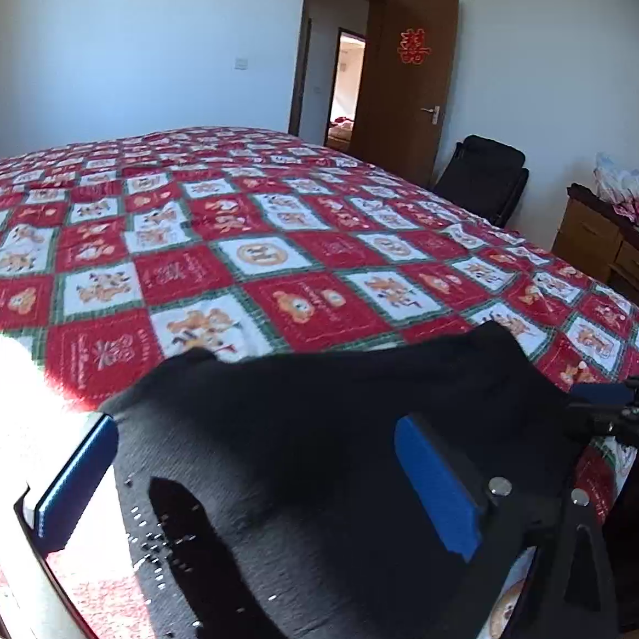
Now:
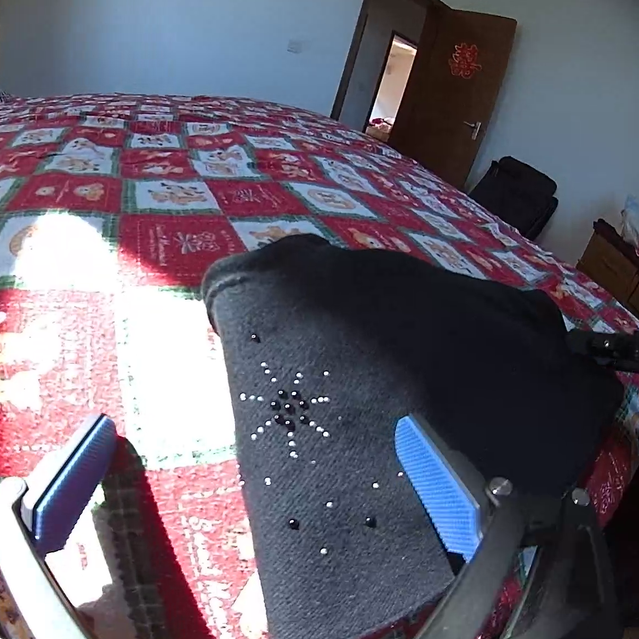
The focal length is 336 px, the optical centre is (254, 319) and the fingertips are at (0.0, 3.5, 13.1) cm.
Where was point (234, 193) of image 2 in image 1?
[159, 271]
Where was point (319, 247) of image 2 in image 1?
[194, 368]
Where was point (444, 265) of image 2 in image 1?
[386, 309]
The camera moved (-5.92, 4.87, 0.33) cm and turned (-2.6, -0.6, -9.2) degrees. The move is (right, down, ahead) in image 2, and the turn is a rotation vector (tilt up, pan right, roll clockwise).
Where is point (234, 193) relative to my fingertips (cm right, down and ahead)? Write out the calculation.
In image 1: (159, 271)
Lens distortion: small
With the camera's turn undone = (159, 271) rotated by (2.6, 0.6, 9.2) degrees = (172, 241)
Disparity in x = 172 - 234 = -62 px
Pixels from centre = 172 - 254 = -82 px
Depth = (focal length × move right - pixels from centre × move ahead) / disparity = (336 × (-5.92) - (-82) × 0.33) / (-62) = (-1989.12 - (-27.06)) / (-62) = -1962.06 / (-62) = 31.6 cm
Right of the camera ≈ -2.0 cm
Down from the camera ≈ -12.4 cm
From the fingertips = (right, down, depth) - fingertips = (-2.0, -12.4, 31.6) - (0.0, 3.5, 13.1) = (-2.0, -15.9, 18.5) cm
Between the fingers? no
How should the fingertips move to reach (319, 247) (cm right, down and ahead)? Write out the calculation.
In image 1: (194, 368)
Lens distortion: small
With the camera's turn undone = (194, 368) rotated by (2.6, 0.6, 9.2) degrees = (192, 343)
Disparity in x = 192 - 319 = -127 px
Pixels from centre = 192 - 254 = -62 px
Depth = (focal length × move right - pixels from centre × move ahead) / disparity = (336 × (-5.92) - (-62) × 0.33) / (-127) = (-1989.12 - (-20.46)) / (-127) = -1968.66 / (-127) = 15.5 cm
Right of the camera = (x - centre x) × depth / focal length = (319 - 254) × 15.5 / 336 = 3.0 cm
Down from the camera = (y - centre y) × depth / focal length = (247 - 319) × 15.5 / 336 = -3.3 cm
From the fingertips = (right, down, depth) - fingertips = (3.0, -3.3, 15.5) - (0.0, 3.5, 13.1) = (3.0, -6.8, 2.4) cm
Between the fingers? no
